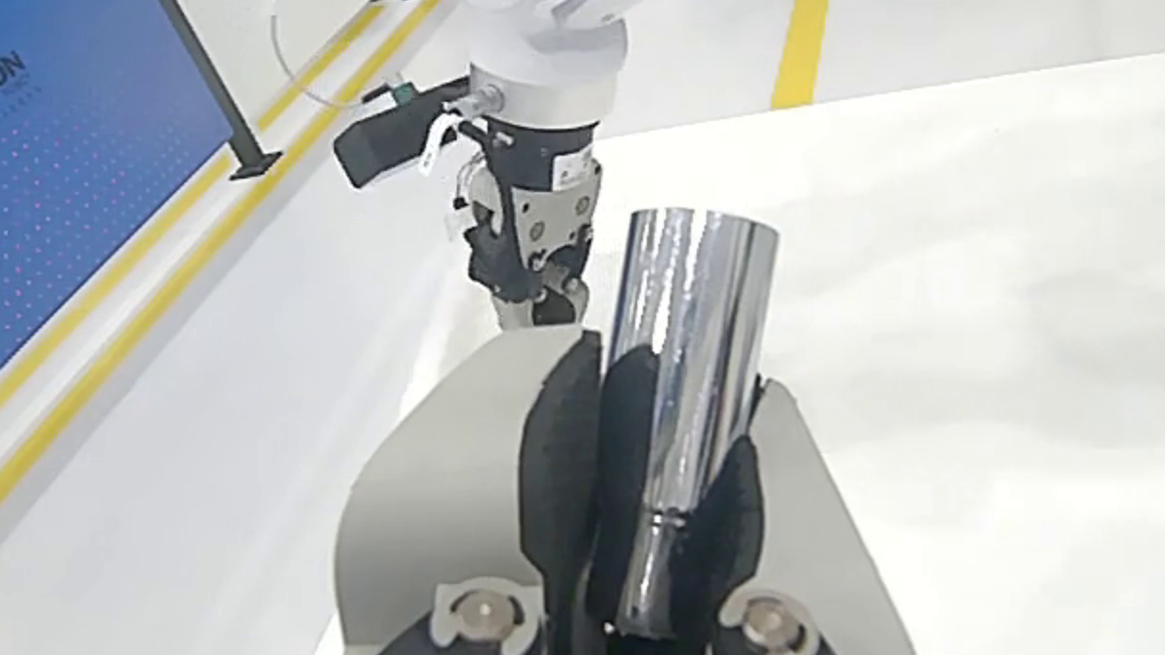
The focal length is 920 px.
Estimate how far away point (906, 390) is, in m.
0.525
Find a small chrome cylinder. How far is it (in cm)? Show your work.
Pixel: (680, 388)
Opposite edges: (643, 637), (707, 211)
Size in pixels = sqrt((707 - 643)^2 + (637 - 211)^2) = 431 px
Real size ≈ 5.1 cm
Depth = focal length * real size / size in pixels = 920 * 5.1 / 431 = 10.9 cm
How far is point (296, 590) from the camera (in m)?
1.462
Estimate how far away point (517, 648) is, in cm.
8.2
